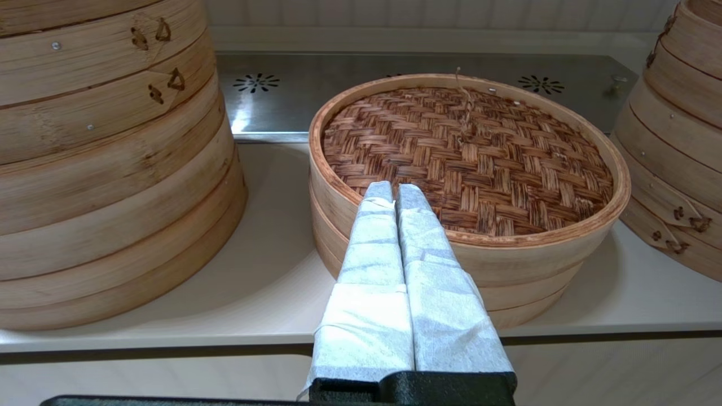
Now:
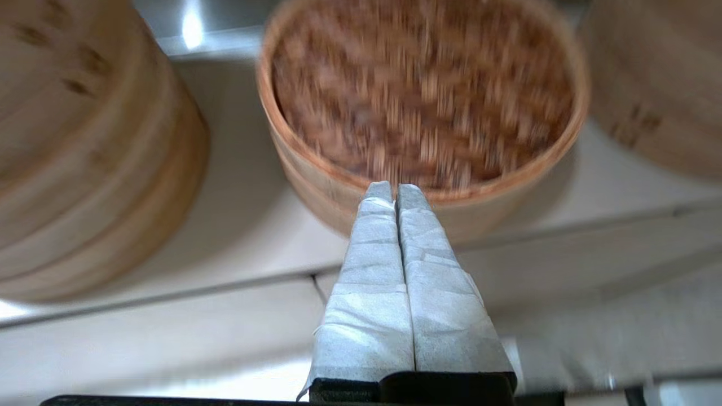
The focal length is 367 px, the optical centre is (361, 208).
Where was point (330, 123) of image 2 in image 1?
[372, 174]
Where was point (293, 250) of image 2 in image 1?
[308, 314]
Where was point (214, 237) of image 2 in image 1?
[227, 289]
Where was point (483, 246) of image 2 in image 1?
[523, 345]
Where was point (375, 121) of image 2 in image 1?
[416, 175]
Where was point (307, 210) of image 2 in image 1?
[329, 273]
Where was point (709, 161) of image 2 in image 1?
out of view
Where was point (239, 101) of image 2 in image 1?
[282, 175]
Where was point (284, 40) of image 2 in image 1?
[337, 114]
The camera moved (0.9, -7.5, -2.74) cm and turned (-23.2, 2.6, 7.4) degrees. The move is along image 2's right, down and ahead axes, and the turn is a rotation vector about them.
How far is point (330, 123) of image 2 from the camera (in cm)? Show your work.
In image 1: (372, 174)
Lens distortion: small
With the camera's turn undone = (372, 174) rotated by (23.2, -2.6, -7.4) degrees = (340, 9)
Parallax in y = 9 - 123 = -114 px
Pixels from centre = 9 - 208 = -199 px
Depth = (focal length * move down - pixels from centre * move ahead) / parallax = (367 * (-7.5) - (-199) * (-2.74)) / (-114) = (-2752.5 - 545.26) / (-114) = -3297.76 / (-114) = 28.9 cm
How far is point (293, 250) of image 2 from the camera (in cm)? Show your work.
In image 1: (308, 314)
Lens distortion: small
With the camera's turn undone = (308, 314) rotated by (23.2, -2.6, -7.4) degrees = (297, 170)
Parallax in y = 170 - 250 = -80 px
Pixels from centre = 170 - 208 = -38 px
Depth = (focal length * move down - pixels from centre * move ahead) / parallax = (367 * (-7.5) - (-38) * (-2.74)) / (-80) = (-2752.5 - 104.12) / (-80) = -2856.62 / (-80) = 35.7 cm
